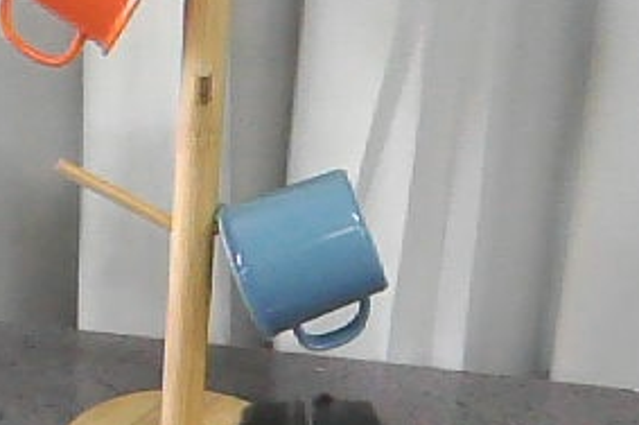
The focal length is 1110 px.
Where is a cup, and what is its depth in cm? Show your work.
Position in the image: (299, 245)
Endpoints: (239, 291), (373, 243)
Size in the image = √((373 - 239)² + (291 - 243)²) = 142 px
True size ≈ 6.8 cm
Depth = focal length × true size / size in the image = 1110 × 6.8 / 142 = 53.2 cm
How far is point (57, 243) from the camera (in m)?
0.756
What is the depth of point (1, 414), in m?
0.632
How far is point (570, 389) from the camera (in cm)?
71.5
